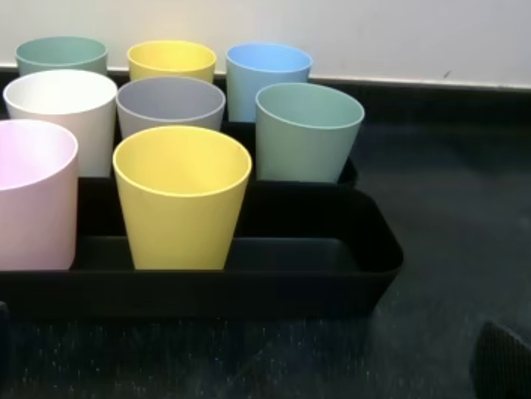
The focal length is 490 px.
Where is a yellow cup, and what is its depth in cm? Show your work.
Position in the image: (182, 164)
Edges: (182, 125), (182, 268)
Apparent span = 268 - 125 = 143 px
Actual span ≈ 8.3 cm
Depth = focal length × actual span / apparent span = 490 × 8.3 / 143 = 28.4 cm
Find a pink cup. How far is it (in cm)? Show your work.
Position in the image: (5, 163)
Edges: (3, 121), (3, 270)
Apparent span = 270 - 121 = 149 px
Actual span ≈ 8.4 cm
Depth = focal length × actual span / apparent span = 490 × 8.4 / 149 = 27.6 cm
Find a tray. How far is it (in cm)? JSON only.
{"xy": [315, 256], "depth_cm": 33.7}
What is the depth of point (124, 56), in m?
0.468
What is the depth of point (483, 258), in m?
0.349
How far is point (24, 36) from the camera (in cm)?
46.0
